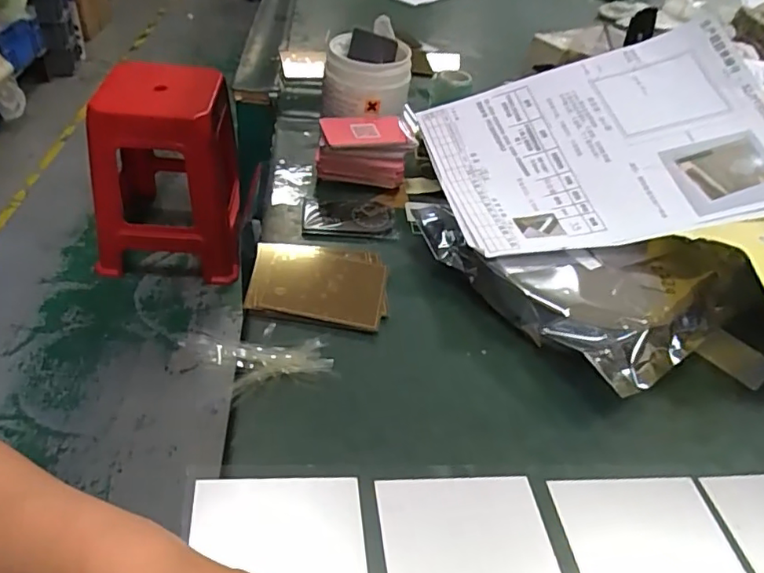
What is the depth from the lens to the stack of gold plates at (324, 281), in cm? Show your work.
Edge pixels: (252, 272), (386, 298)
Physical span parallel to the image plane ≈ 11.6 cm
Span in the image = √((386 − 252)² + (298 − 272)²) = 136 px
Focal length ≈ 550 px
Distance from the camera = focal length × physical span ÷ span in the image = 550 × 11.6 ÷ 136 = 46.9 cm
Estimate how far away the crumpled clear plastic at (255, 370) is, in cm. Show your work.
Edge pixels: (178, 351), (333, 360)
Physical span parallel to the image plane ≈ 11.3 cm
Span in the image = √((333 − 178)² + (360 − 351)²) = 155 px
Distance from the camera = focal length × physical span ÷ span in the image = 550 × 11.3 ÷ 155 = 40.1 cm
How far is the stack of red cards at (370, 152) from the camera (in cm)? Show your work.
Edge pixels: (318, 147), (412, 147)
Physical span parallel to the image plane ≈ 10.0 cm
Span in the image = 412 − 318 = 94 px
Distance from the camera = focal length × physical span ÷ span in the image = 550 × 10.0 ÷ 94 = 58.5 cm
